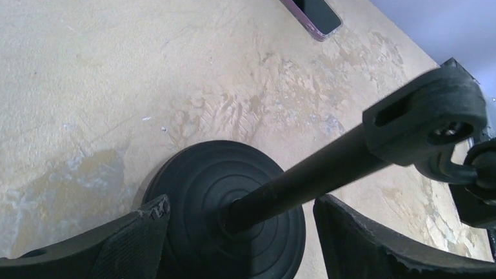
hmm, the phone seen at (323, 29)... left of my hand or right? -> right
Along the viewing direction, how far away is the phone seen at (323, 29)? -> ~13.6 in
